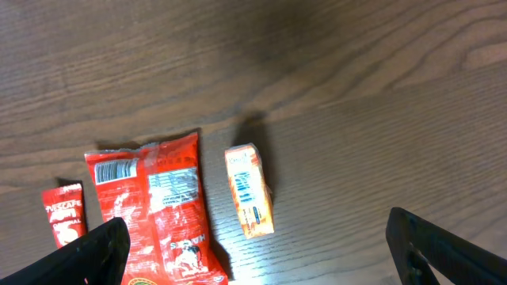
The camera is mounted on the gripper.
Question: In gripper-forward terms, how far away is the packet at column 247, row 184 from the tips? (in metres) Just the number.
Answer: 0.103

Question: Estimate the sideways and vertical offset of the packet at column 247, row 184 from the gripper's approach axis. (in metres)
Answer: left: 0.004 / down: 0.047

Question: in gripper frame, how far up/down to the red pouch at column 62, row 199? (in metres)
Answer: down: 0.089

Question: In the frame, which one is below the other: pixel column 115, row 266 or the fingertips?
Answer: Pixel column 115, row 266.

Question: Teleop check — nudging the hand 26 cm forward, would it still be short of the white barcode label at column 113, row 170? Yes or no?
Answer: No.

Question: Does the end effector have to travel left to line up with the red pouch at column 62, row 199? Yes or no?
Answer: Yes.

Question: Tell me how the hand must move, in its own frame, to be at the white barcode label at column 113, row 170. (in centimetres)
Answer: left: 12.7 / down: 5.1 / forward: 13.0

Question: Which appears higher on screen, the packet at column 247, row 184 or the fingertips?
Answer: The packet at column 247, row 184.

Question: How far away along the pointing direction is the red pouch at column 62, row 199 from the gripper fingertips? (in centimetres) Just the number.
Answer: 13.8

